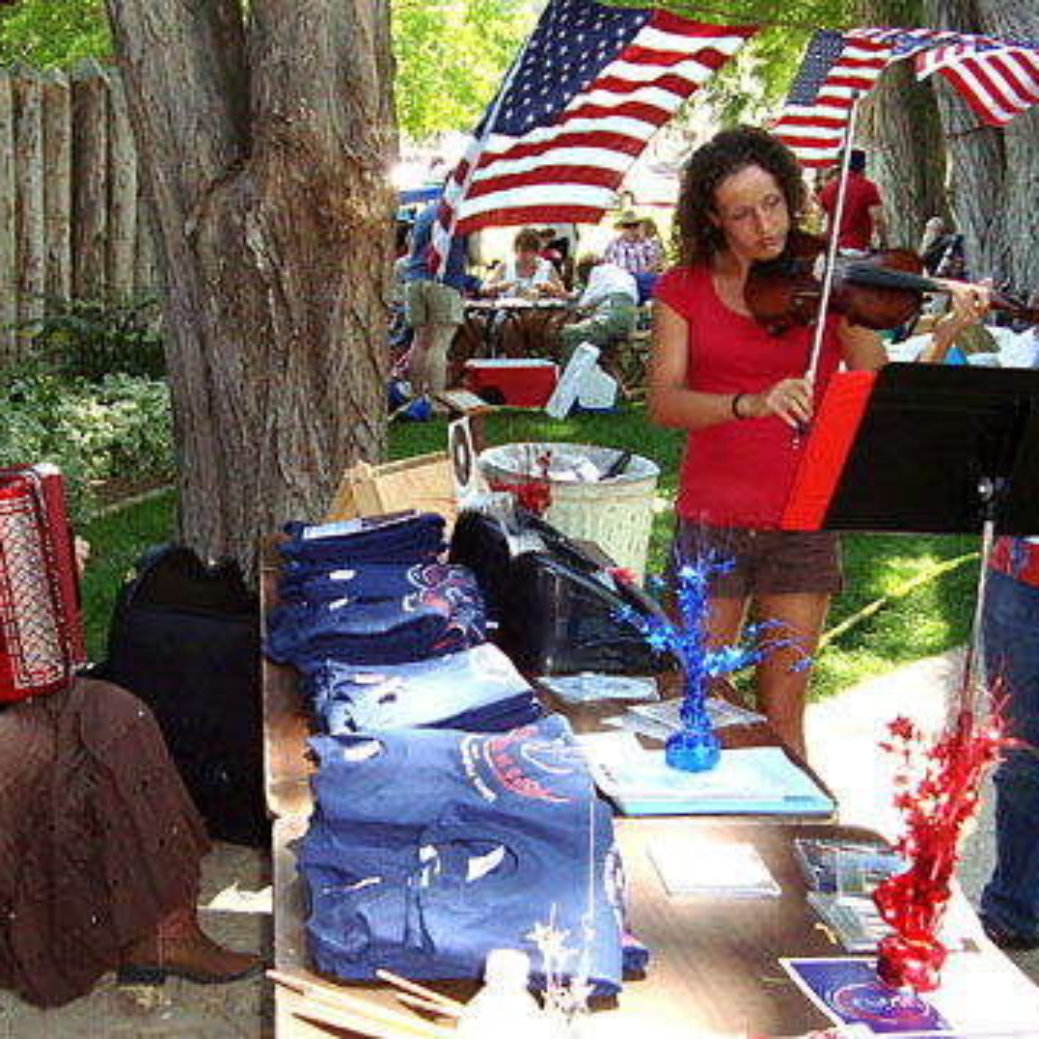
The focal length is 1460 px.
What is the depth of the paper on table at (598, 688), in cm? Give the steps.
Edge pixels: (537, 683), (655, 678)
Physical size ≈ 27.8 cm
Apparent size = √((655 − 537)² + (683 − 678)²) = 118 px
Depth = focal length × physical size ÷ apparent size = 1460 × 27.8 ÷ 118 = 344.0 cm
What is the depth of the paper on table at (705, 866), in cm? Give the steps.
Edge pixels: (646, 845), (780, 894)
Physical size ≈ 25.3 cm
Apparent size = √((780 − 646)² + (894 − 845)²) = 143 px
Depth = focal length × physical size ÷ apparent size = 1460 × 25.3 ÷ 143 = 258.3 cm
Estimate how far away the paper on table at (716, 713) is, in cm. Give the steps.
Edge pixels: (624, 724), (757, 714)
Physical size ≈ 30.2 cm
Apparent size = √((757 − 624)² + (724 − 714)²) = 133 px
Depth = focal length × physical size ÷ apparent size = 1460 × 30.2 ÷ 133 = 331.5 cm
